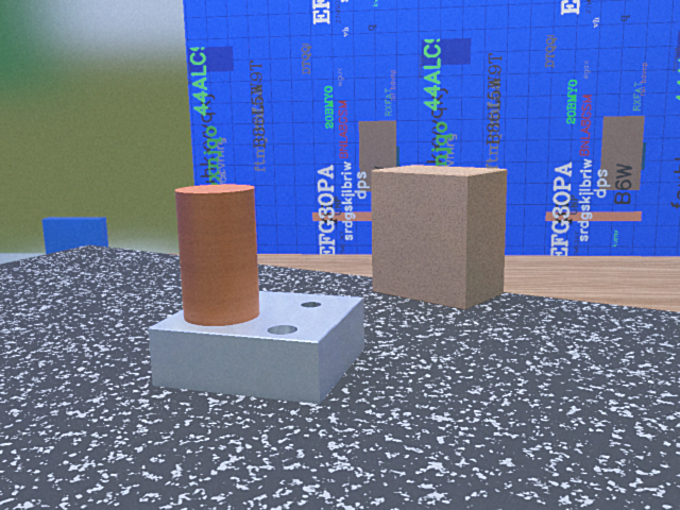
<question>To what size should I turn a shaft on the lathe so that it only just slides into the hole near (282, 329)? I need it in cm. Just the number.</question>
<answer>1.4</answer>
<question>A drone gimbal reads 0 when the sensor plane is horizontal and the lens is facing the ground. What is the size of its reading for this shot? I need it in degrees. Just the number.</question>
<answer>78</answer>
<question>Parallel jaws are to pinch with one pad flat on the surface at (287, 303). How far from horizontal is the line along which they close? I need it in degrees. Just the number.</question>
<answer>90</answer>
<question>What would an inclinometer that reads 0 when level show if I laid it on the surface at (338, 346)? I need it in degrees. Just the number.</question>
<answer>90</answer>
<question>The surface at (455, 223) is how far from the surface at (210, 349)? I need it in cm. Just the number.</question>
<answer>18.6</answer>
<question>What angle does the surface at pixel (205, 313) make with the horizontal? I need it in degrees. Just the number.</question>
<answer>90</answer>
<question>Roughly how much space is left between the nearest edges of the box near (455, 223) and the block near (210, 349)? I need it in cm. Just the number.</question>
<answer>9.4</answer>
